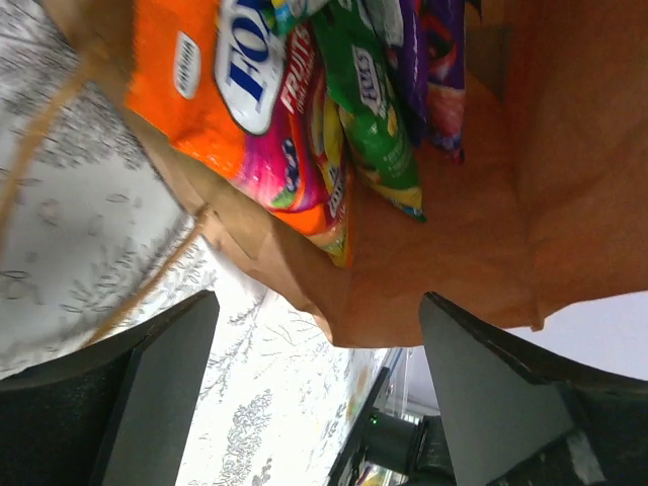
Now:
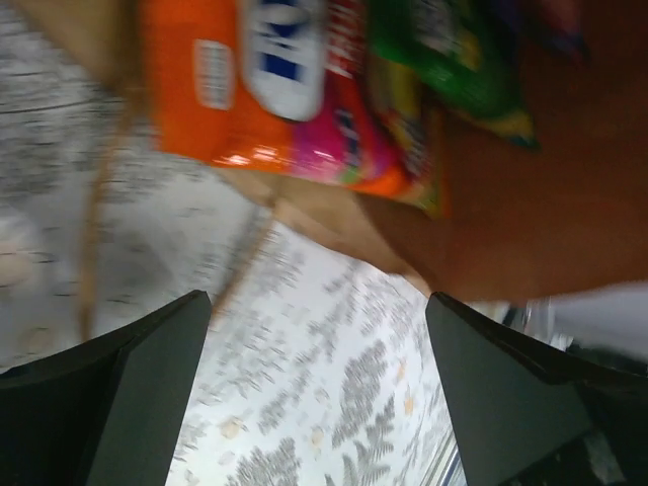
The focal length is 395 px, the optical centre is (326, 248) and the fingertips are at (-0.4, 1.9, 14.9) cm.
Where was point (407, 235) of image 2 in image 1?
[313, 276]
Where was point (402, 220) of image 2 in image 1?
[310, 262]
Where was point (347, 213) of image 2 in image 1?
[264, 243]
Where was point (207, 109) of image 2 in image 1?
[178, 92]
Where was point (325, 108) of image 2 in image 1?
[273, 131]
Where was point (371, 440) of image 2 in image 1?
out of view
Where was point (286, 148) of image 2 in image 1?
[238, 153]
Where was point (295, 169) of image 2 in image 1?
[240, 177]
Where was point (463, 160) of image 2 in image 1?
[364, 219]
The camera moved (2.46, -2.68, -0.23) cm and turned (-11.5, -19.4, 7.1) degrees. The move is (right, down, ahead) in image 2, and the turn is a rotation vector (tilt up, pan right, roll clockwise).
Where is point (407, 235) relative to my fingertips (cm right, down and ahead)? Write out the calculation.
Match in image 1: (313, 276)
Lens distortion: small
Without the rotation = (313, 276) rotated by (11.5, 19.4, -7.1) degrees = (450, 188)
Disparity in y = 188 - 235 = -47 px
Pixels from centre = 188 - 248 = -60 px
Depth = (focal length * move down - pixels from centre * move ahead) / disparity = (395 * (-2.68) - (-60) * (-0.23)) / (-47) = (-1058.6 - 13.8) / (-47) = -1072.4 / (-47) = 22.8 cm
Right of the camera = (x - centre x) * depth / focal length = (407 - 326) * 22.8 / 395 = 4.7 cm
Down from the camera = (y - centre y) * depth / focal length = (235 - 248) * 22.8 / 395 = -0.8 cm
From the fingertips = (right, down, depth) - fingertips = (4.7, -0.8, 22.8) - (-0.4, 1.9, 14.9) = (5.1, -2.7, 7.9) cm
If I closed now, would that point be between the fingertips? no
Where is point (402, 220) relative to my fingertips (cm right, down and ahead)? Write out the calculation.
Match in image 1: (310, 262)
Lens distortion: small
Without the rotation = (310, 262) rotated by (11.5, 19.4, -7.1) degrees = (445, 174)
Disparity in y = 174 - 220 = -46 px
Pixels from centre = 174 - 248 = -74 px
Depth = (focal length * move down - pixels from centre * move ahead) / disparity = (395 * (-2.68) - (-74) * (-0.23)) / (-46) = (-1058.6 - 17.02) / (-46) = -1075.62 / (-46) = 23.4 cm
Right of the camera = (x - centre x) * depth / focal length = (402 - 326) * 23.4 / 395 = 4.5 cm
Down from the camera = (y - centre y) * depth / focal length = (220 - 248) * 23.4 / 395 = -1.7 cm
From the fingertips = (right, down, depth) - fingertips = (4.5, -1.7, 23.4) - (-0.4, 1.9, 14.9) = (4.9, -3.6, 8.5) cm
If I closed now, would that point be between the fingertips? no
